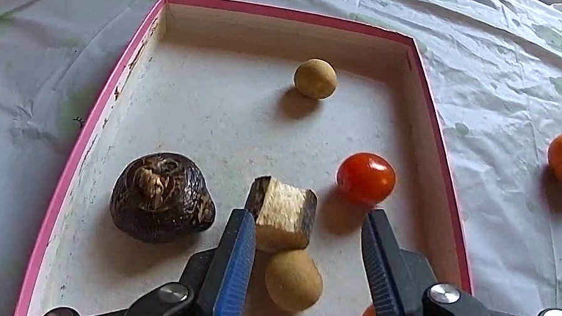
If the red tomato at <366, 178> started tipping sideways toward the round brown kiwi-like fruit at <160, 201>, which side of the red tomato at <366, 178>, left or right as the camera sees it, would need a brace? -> left
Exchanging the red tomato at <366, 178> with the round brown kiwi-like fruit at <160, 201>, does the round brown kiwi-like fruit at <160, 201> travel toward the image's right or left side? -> right
